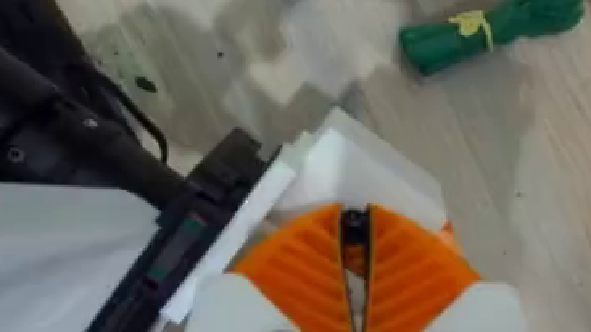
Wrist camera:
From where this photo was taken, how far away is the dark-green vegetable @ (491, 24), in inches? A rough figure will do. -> about 13 in
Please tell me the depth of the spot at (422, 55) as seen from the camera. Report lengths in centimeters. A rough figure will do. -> about 33 cm
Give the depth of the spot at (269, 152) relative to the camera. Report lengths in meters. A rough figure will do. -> about 0.39 m
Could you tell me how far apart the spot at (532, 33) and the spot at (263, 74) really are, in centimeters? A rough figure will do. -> about 16 cm
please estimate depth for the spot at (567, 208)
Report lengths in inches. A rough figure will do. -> about 14 in
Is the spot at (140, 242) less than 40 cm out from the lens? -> yes
